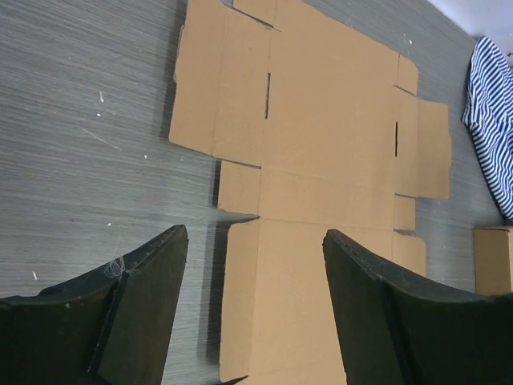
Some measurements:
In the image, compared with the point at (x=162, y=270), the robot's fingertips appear higher.
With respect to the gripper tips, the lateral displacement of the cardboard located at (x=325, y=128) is 10 cm to the right.
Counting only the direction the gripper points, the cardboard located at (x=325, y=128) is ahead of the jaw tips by 27 cm.
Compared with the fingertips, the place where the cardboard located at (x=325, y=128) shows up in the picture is higher.
